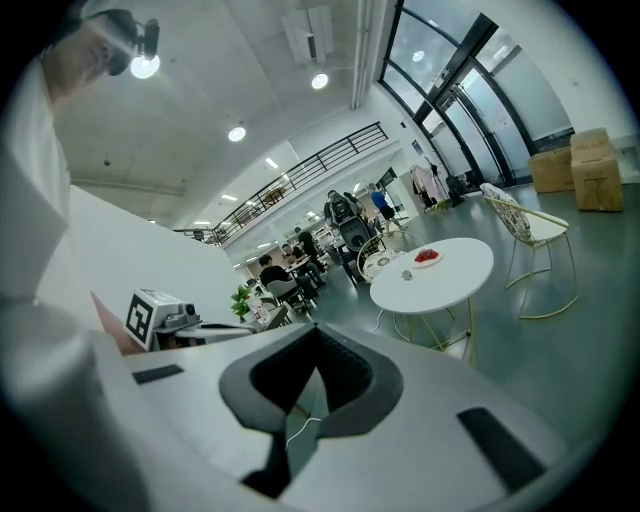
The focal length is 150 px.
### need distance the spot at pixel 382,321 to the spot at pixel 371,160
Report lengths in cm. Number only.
509.1

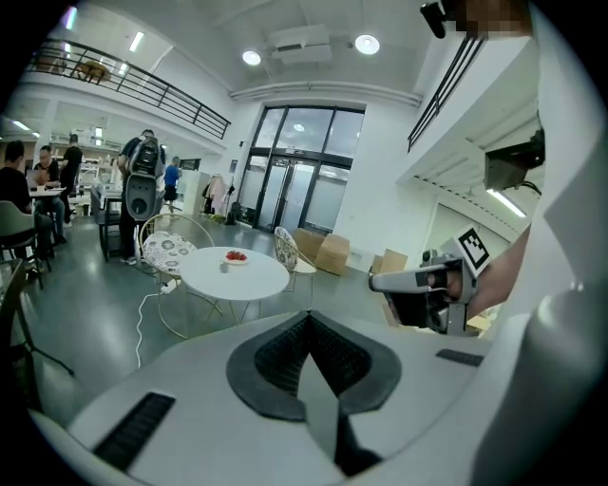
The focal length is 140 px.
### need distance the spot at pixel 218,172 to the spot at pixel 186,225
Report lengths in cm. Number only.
253.1

